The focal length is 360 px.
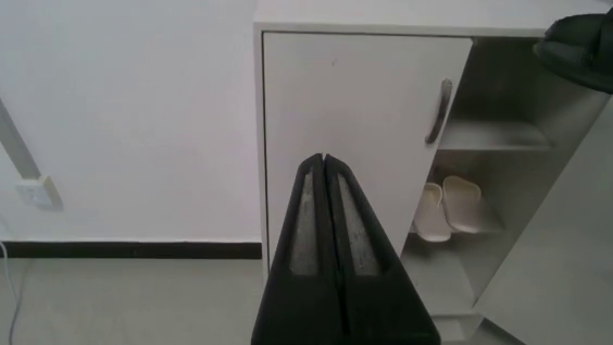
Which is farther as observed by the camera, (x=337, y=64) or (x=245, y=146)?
(x=245, y=146)

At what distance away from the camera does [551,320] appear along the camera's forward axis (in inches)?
26.73

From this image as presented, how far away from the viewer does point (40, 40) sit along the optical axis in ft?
2.08

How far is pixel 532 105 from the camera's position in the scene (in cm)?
64.5

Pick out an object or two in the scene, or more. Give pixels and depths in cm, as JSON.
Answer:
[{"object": "white slippers", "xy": [448, 208], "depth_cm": 73.5}]

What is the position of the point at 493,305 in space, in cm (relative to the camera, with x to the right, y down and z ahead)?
(39.1, 27.7, 75.0)

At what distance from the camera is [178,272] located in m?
0.98

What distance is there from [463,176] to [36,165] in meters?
0.98

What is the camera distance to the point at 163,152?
79.5 cm

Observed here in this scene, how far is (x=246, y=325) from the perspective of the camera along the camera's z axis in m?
0.88

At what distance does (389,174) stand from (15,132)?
2.544 ft

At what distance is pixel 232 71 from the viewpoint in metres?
0.69

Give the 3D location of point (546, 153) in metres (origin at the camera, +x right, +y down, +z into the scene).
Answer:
(0.397, -0.030, 0.604)

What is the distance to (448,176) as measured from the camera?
2.520ft

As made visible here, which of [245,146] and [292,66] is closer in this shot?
[292,66]

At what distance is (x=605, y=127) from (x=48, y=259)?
1286 millimetres

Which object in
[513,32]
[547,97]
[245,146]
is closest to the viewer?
[513,32]

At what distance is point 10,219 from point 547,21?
46.85 inches
